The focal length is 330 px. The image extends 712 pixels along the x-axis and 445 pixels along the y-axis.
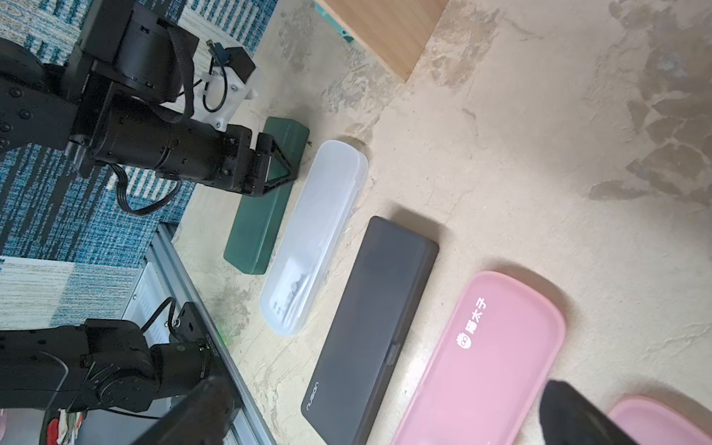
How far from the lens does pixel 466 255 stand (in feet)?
0.93

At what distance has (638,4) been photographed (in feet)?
0.76

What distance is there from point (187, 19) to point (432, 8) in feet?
1.45

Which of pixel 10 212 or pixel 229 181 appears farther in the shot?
pixel 10 212

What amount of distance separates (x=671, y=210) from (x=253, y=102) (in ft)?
1.82

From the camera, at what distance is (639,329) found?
0.20 meters

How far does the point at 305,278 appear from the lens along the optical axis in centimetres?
38.3

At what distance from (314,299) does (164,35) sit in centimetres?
27.1

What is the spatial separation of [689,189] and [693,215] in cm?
1.6

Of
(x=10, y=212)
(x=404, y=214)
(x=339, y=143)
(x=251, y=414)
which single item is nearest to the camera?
(x=404, y=214)

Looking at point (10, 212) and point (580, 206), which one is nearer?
point (580, 206)

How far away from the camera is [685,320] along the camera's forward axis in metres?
0.19

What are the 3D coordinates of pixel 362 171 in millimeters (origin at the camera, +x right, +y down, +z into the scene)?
(9, -54, 372)

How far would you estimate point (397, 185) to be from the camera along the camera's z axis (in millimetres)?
345

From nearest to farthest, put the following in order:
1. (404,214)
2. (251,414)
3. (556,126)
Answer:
(556,126) < (404,214) < (251,414)

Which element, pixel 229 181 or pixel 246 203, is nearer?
pixel 229 181

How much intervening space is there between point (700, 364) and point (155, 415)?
60.9 cm

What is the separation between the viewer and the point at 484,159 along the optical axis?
0.943 feet

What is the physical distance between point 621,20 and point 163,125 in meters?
0.39

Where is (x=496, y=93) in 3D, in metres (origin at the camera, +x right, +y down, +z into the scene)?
(0.129, -0.110, 0.291)

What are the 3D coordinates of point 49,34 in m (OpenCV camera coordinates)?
(-0.424, -0.244, 0.492)

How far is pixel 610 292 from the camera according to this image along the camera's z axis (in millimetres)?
213

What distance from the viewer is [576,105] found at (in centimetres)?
24.5
